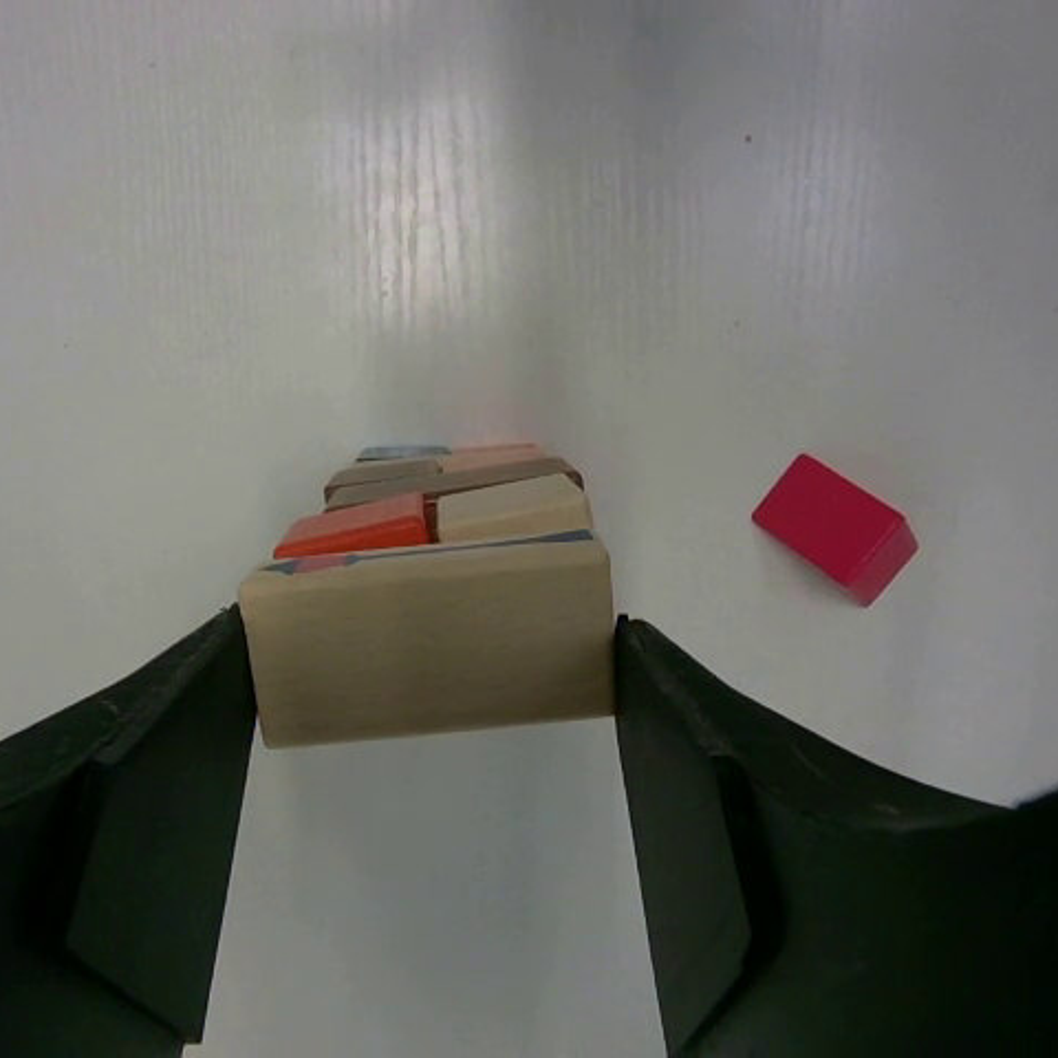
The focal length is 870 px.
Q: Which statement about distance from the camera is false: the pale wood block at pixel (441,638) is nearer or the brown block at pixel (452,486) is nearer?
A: The brown block is nearer.
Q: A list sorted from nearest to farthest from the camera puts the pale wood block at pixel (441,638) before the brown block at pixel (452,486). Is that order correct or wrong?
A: Correct.
